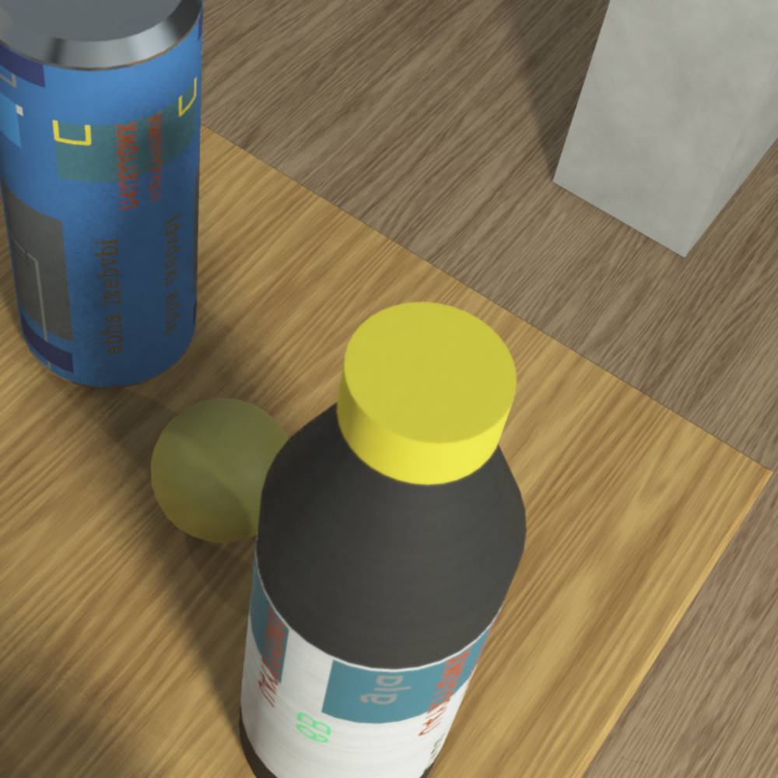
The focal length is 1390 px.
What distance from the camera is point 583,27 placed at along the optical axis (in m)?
1.733

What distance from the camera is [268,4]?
168.4 cm

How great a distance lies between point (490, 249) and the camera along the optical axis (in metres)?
1.501

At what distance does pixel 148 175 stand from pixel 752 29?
41.62 inches

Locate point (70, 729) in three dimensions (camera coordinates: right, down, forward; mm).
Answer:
(-82, 88, 358)

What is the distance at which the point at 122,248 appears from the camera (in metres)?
0.365

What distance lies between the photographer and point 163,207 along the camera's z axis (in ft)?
1.187

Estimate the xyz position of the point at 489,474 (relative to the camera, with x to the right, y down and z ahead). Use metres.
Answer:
(0.019, 0.016, 0.256)

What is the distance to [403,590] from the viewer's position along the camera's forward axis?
0.258 metres

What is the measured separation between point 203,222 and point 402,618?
233 mm

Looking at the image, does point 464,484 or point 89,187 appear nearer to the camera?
point 464,484

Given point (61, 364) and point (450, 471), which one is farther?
point (61, 364)

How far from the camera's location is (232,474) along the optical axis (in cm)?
36.6

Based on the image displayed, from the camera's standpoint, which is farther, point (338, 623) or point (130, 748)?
point (130, 748)

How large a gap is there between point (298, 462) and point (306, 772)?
0.100 meters

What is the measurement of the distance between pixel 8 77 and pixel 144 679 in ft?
0.518

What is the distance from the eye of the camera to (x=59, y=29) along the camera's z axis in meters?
0.313
